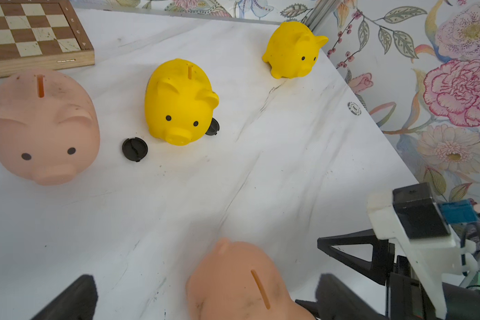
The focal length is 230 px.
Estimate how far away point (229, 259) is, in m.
0.231
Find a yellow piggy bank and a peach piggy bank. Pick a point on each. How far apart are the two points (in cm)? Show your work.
Yellow piggy bank: at (182, 100), depth ≈ 28.8 cm
Peach piggy bank: at (42, 122), depth ≈ 21.0 cm
Offset in the image plane ≈ 12.3 cm
Depth offset = 28.8 − 21.0 = 7.8 cm
Total distance = √(offset in the image plane² + depth offset²) = √(12.3² + 7.8²) = 14.6 cm
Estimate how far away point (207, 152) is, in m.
0.382
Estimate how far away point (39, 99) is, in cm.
21.5
